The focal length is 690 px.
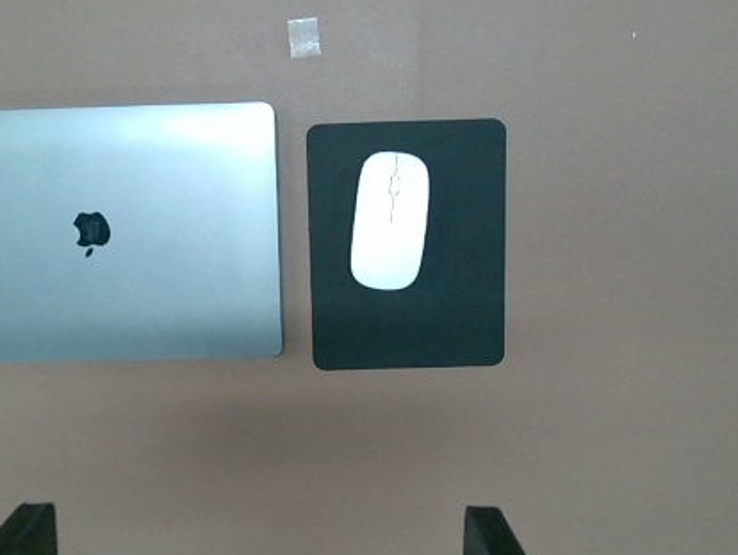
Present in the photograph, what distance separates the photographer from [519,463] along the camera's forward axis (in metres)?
0.620

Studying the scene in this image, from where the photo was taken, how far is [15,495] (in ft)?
1.938

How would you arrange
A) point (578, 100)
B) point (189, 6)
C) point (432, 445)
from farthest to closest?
point (432, 445)
point (578, 100)
point (189, 6)

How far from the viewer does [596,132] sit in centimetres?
57.8

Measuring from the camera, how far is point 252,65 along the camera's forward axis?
548 mm

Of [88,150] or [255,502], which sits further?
[255,502]

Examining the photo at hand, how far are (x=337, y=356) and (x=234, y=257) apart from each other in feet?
0.399

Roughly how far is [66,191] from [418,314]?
308 millimetres

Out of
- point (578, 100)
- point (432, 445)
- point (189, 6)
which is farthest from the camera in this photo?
point (432, 445)

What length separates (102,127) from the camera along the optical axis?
21.14 inches

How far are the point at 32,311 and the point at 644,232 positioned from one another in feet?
1.691

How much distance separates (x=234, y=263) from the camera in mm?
562

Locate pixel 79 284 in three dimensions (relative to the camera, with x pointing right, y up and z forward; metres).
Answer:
(-0.241, -0.006, 0.556)

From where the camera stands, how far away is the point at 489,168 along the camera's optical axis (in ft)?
1.886

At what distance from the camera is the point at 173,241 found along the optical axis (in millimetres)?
555

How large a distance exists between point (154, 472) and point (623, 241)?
0.447m

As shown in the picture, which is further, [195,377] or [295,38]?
[195,377]

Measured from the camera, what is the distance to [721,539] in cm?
64.5

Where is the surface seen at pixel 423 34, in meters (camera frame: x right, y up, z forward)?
(0.043, 0.194, 0.555)

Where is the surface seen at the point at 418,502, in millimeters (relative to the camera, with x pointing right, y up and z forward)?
(42, -198, 619)

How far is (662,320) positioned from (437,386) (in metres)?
0.197

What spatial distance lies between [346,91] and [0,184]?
0.962 ft
